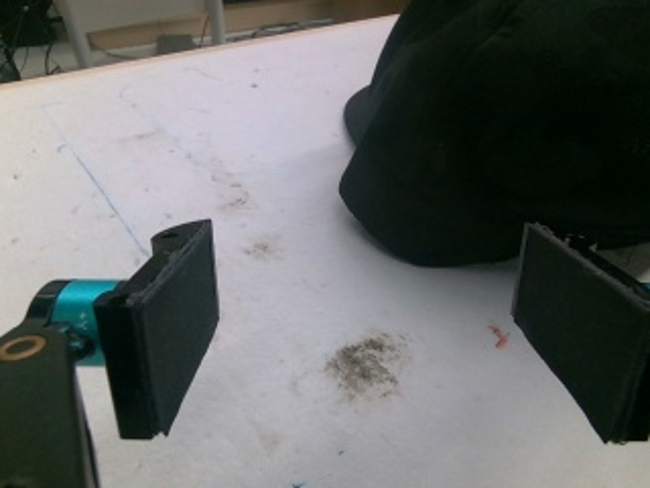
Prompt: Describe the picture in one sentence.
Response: A gripper with two black flat fingers is open over a smudged white surface, with a black cap lying near its right side.

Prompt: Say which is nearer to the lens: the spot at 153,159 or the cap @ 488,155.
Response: The cap @ 488,155

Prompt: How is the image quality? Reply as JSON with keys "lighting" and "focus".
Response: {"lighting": "dim indoor", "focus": "slightly soft"}

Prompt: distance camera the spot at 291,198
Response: 24.2 cm

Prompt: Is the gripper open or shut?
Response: The gripper is open.

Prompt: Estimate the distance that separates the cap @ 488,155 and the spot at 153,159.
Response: 19.4 cm

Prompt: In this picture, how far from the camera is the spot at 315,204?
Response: 23.8 cm

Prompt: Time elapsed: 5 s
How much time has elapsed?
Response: 5 seconds

